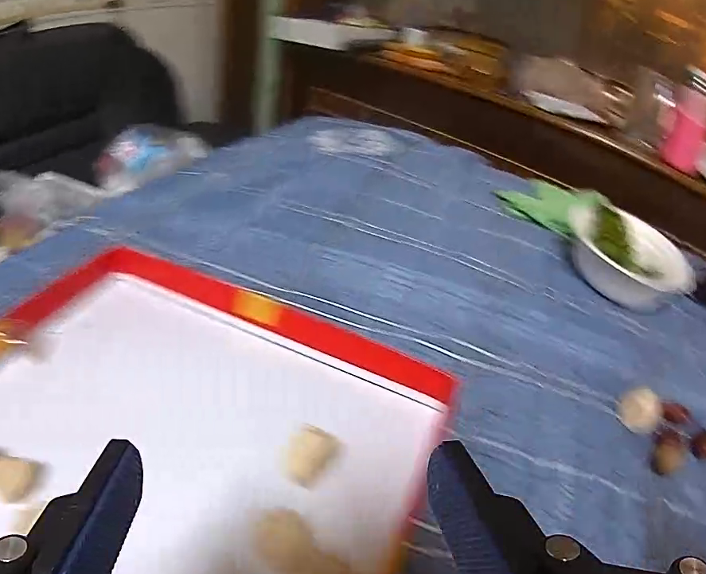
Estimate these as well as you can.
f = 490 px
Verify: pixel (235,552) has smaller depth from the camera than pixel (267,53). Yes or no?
yes

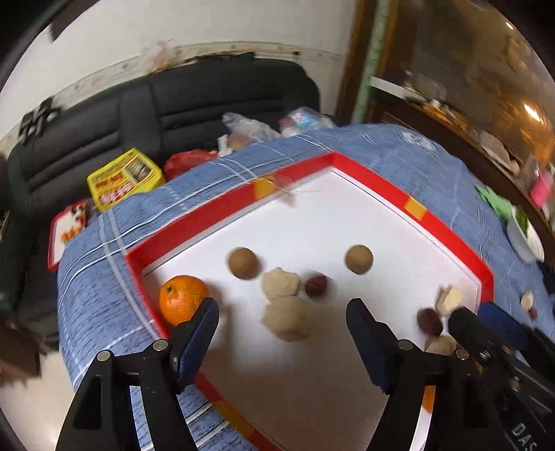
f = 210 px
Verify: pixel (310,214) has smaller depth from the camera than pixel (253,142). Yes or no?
yes

